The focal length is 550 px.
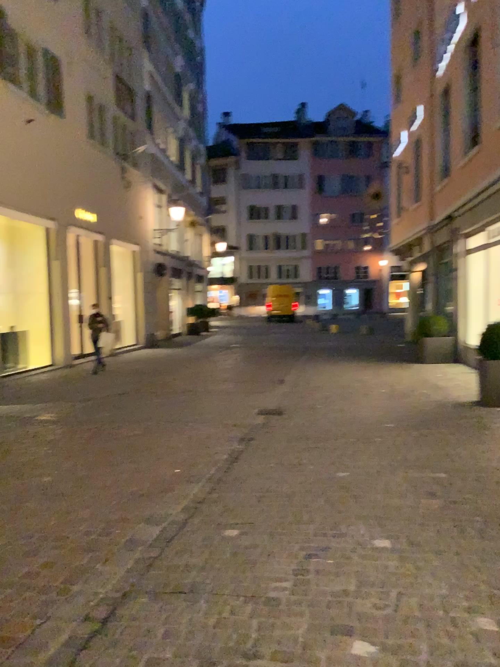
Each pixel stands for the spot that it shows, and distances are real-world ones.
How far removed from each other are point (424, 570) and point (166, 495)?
6.42ft

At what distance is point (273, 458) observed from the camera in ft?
15.9

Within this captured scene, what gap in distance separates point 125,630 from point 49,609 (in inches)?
16.9

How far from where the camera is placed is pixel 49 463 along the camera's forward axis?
474cm

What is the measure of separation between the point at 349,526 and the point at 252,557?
674 mm

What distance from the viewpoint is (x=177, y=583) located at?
272 cm

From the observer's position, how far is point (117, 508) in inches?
148

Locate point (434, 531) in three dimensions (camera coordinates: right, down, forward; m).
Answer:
(1.06, 1.17, 3.16)

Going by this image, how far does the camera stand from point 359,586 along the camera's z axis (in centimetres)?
260

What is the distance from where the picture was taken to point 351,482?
4.11 m

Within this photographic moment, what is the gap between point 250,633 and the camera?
2.26m

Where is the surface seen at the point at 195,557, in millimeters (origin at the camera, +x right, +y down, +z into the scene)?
(-292, 1260, 3006)

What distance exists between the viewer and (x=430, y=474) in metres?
4.14

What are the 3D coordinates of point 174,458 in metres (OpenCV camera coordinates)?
(-0.67, 1.18, 4.94)

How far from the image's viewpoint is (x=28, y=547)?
316 cm
